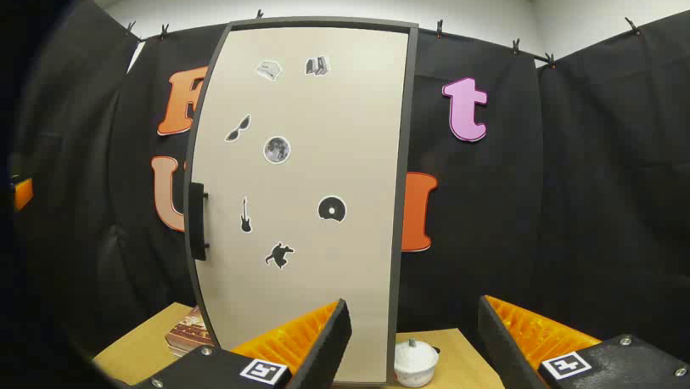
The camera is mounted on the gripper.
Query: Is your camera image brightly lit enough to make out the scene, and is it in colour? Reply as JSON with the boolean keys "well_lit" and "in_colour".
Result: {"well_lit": true, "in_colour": true}
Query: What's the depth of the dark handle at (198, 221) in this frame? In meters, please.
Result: 0.440 m or so.
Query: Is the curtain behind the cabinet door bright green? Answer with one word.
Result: No
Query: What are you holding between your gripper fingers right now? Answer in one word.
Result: Nothing
